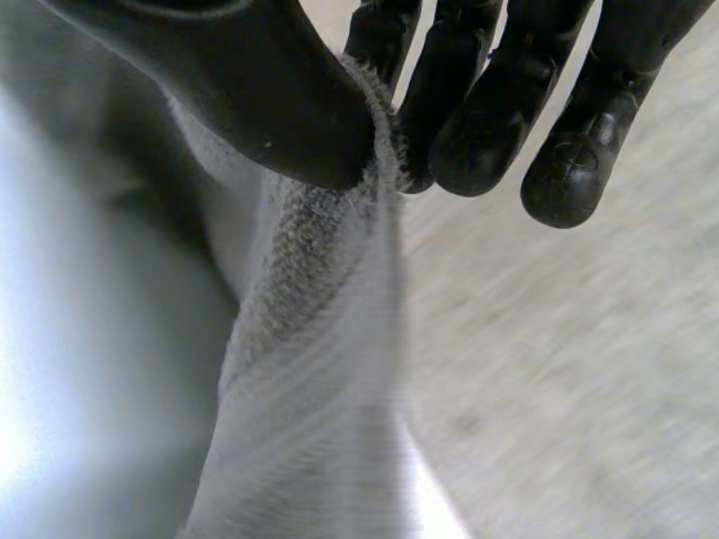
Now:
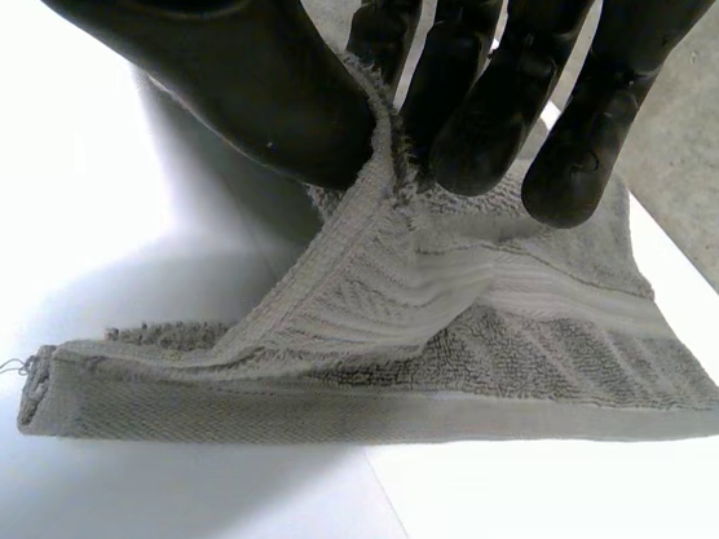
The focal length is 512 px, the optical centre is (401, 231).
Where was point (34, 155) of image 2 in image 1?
out of view
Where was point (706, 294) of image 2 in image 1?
[427, 499]
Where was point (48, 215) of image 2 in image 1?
out of view
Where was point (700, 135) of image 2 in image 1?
[433, 330]
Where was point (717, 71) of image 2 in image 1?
[447, 273]
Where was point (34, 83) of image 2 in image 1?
out of view
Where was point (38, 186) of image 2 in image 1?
out of view
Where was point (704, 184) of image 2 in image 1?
[434, 379]
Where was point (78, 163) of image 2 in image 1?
out of view
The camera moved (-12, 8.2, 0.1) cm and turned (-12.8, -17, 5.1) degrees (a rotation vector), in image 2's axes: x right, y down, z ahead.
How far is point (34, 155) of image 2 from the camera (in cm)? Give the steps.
In image 1: out of view, so can't triangulate
Depth ≈ 16.8 cm
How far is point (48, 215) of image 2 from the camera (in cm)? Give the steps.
In image 1: out of view, so can't triangulate
Depth ≈ 16.1 cm
